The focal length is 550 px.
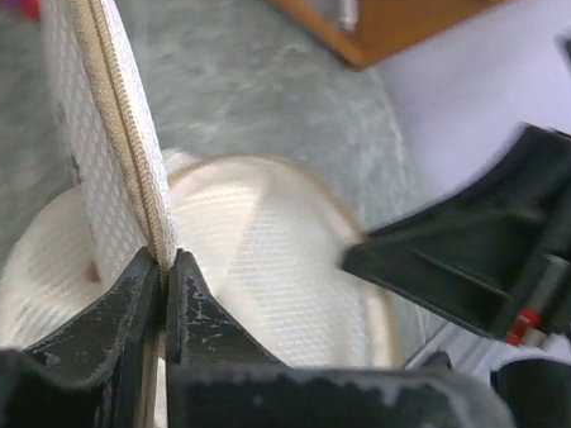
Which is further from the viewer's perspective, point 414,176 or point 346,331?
point 414,176

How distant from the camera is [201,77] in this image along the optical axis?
408mm

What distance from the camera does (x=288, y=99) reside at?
50.3 centimetres

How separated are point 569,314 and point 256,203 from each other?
153 millimetres

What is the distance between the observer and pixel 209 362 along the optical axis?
0.075 metres

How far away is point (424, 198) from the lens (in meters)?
0.695

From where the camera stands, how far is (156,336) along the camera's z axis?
11.5 cm

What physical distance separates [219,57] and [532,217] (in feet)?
0.859

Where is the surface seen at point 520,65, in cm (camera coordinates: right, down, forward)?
(27.1, -17.5, 68.6)

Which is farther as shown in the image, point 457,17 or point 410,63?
point 410,63

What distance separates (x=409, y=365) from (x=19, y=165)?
0.416 meters

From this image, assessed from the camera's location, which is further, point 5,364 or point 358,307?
point 358,307

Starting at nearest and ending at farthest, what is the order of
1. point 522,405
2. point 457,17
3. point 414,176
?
point 522,405
point 457,17
point 414,176

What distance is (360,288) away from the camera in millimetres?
310

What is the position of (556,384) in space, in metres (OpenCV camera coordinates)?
(0.195, 0.124, 0.441)

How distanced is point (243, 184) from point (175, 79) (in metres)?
0.139

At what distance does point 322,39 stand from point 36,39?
0.355 m

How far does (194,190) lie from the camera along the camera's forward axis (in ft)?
0.899

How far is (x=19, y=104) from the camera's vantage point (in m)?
0.274

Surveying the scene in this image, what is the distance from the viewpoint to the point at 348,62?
629 millimetres

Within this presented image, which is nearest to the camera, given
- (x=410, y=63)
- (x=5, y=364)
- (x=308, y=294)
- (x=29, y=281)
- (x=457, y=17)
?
(x=5, y=364)

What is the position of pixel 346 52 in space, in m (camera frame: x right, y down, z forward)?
(0.061, -0.168, 0.581)

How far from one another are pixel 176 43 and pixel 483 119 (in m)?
0.455
